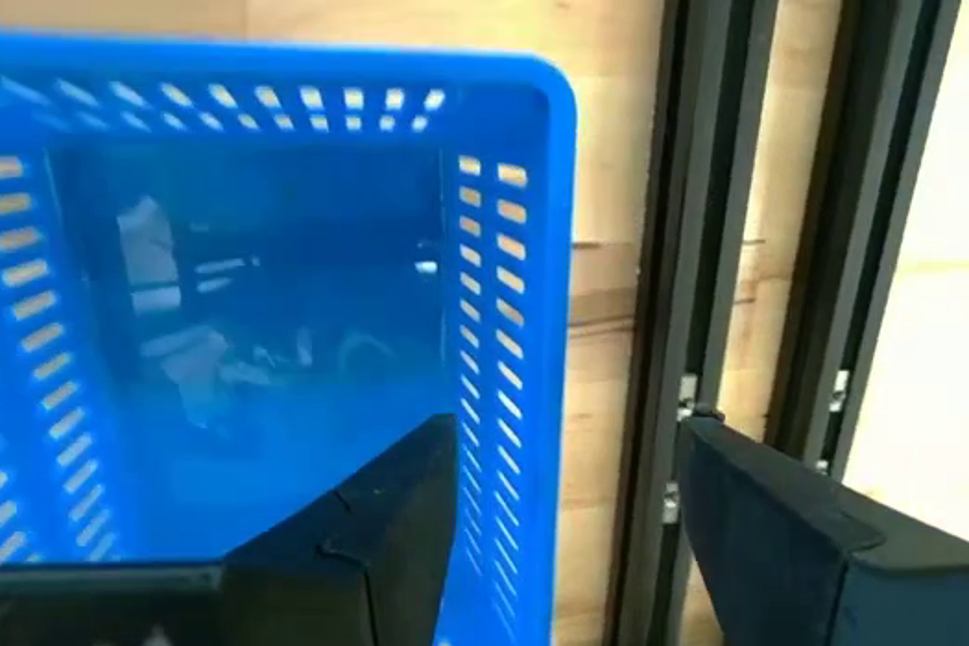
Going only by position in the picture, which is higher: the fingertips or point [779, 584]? the fingertips
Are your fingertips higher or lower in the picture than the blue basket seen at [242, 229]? lower
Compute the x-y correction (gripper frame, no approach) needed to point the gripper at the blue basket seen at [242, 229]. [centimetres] 7.7 cm to the left, 2.9 cm up
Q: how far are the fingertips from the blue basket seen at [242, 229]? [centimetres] 9.6 cm
